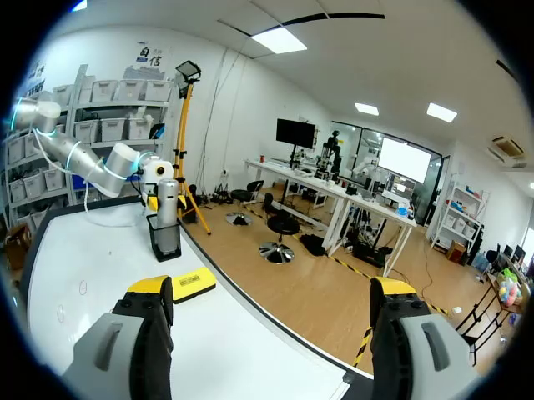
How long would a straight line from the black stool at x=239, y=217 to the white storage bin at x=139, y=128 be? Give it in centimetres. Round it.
about 170 centimetres
